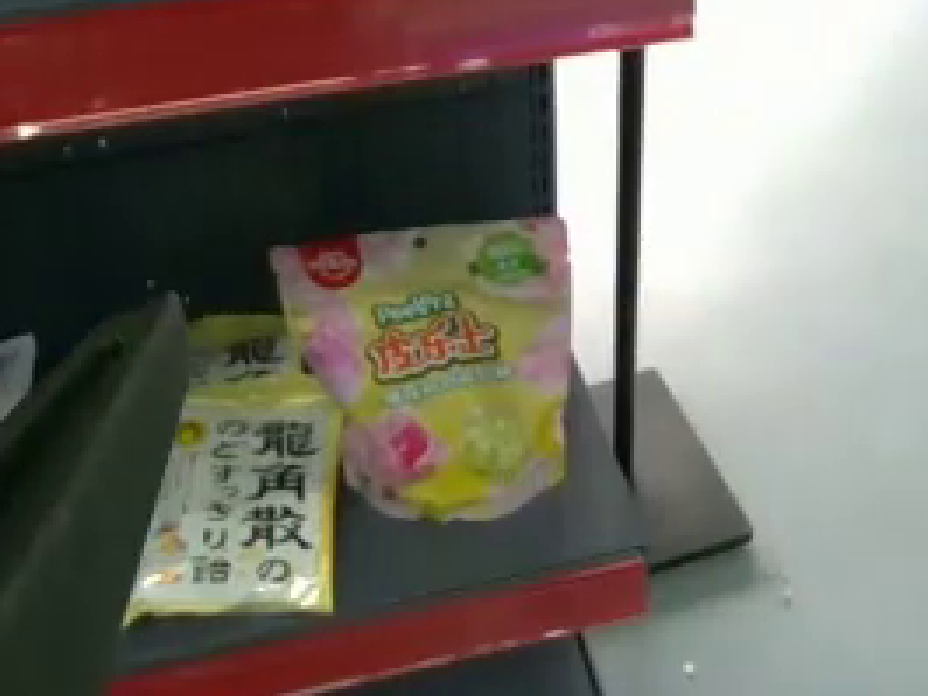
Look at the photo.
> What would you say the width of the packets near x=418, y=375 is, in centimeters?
14.9 cm.
